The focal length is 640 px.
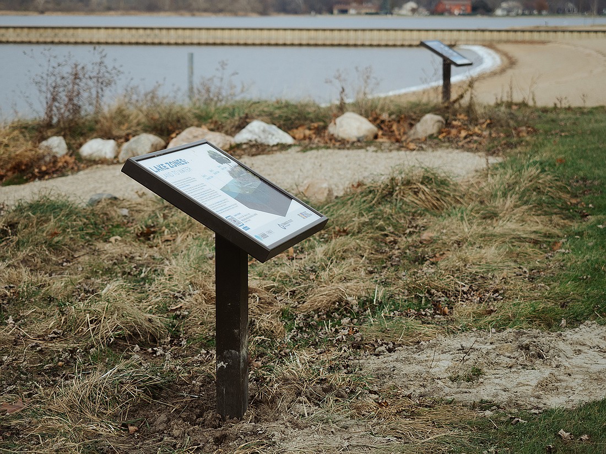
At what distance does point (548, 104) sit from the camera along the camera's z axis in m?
14.5

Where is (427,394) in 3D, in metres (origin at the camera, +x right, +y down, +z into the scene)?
(0.69, 0.93, 3.57)

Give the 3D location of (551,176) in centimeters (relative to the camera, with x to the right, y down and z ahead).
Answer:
(281, -57, 729)

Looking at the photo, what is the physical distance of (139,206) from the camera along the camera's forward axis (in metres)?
7.30

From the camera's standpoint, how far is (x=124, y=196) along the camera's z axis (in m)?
7.85

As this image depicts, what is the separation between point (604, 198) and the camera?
6965 mm

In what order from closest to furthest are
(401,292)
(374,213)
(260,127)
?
(401,292), (374,213), (260,127)

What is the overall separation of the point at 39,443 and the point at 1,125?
27.9 ft

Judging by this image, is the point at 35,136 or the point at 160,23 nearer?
the point at 35,136

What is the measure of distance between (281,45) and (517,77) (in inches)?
951

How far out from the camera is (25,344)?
421 cm

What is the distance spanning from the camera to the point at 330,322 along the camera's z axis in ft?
15.0

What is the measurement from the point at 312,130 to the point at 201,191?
8008mm

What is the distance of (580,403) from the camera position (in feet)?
11.0

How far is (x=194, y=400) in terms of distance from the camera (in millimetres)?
3555

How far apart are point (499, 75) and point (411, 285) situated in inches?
805

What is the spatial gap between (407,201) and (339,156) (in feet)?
8.34

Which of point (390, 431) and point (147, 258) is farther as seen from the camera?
point (147, 258)

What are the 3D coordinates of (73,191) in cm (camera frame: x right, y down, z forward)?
(-291, -45, 817)

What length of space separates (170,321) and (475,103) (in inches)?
311

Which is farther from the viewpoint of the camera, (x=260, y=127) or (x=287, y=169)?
(x=260, y=127)

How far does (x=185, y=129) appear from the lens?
10.8 metres

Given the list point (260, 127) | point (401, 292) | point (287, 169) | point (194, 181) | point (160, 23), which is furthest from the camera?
point (160, 23)
